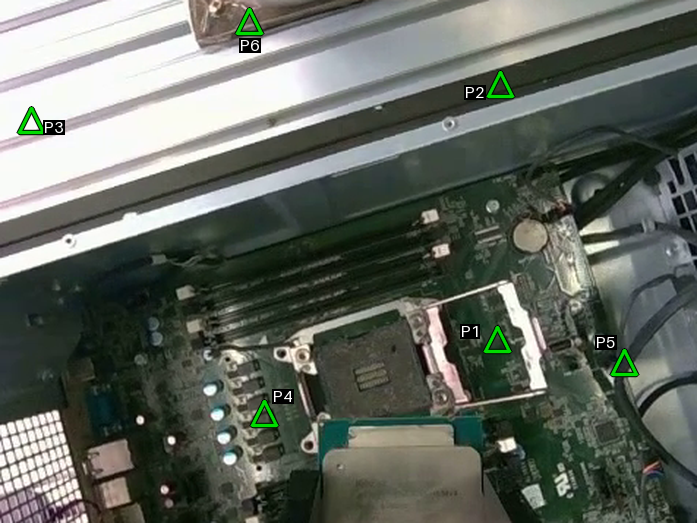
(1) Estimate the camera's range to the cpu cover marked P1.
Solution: 338 mm
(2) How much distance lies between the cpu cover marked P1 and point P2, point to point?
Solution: 177 mm
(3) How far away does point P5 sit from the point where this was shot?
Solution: 305 mm
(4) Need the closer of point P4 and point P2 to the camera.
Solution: Point P2
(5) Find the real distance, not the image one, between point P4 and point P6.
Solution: 247 mm
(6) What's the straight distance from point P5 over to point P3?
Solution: 394 mm
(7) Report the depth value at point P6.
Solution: 379 mm
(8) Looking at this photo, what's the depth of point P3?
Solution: 387 mm
